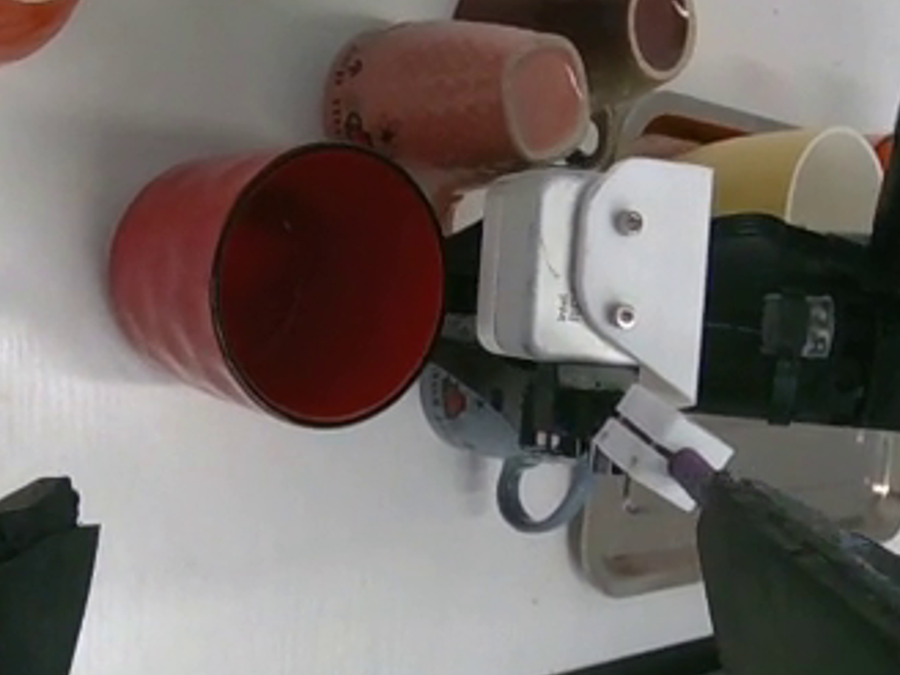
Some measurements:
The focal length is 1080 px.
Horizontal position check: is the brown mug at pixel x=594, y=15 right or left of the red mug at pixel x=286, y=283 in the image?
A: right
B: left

A

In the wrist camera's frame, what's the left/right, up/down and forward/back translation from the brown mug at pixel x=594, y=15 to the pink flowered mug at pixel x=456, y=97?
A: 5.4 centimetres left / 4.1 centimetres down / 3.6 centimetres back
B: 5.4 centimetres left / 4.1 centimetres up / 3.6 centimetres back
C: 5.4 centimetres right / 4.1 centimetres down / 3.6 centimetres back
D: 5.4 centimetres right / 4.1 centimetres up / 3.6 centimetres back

A

